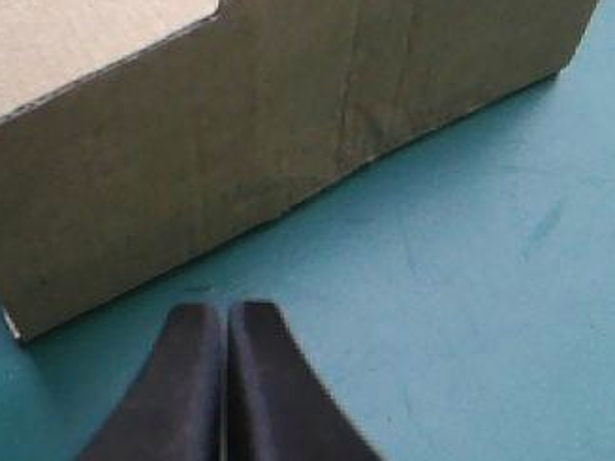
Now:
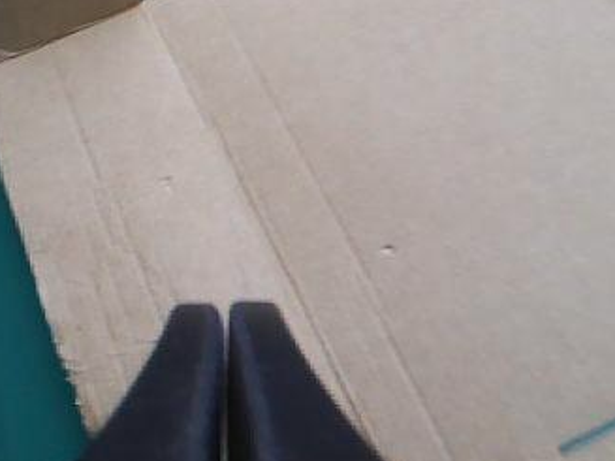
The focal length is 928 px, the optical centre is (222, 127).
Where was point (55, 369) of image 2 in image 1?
out of view
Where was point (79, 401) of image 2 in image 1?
out of view
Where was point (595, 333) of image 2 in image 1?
out of view
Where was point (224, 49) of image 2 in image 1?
out of view
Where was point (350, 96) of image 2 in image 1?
out of view
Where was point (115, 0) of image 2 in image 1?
out of view
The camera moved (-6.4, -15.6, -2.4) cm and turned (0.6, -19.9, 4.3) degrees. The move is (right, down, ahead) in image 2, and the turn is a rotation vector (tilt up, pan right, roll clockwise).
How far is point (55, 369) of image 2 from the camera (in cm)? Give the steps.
Same point in image 1: out of view, so can't triangulate
Depth: about 40.1 cm
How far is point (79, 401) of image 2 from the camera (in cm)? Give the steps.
Same point in image 1: out of view, so can't triangulate
Depth: about 39.0 cm
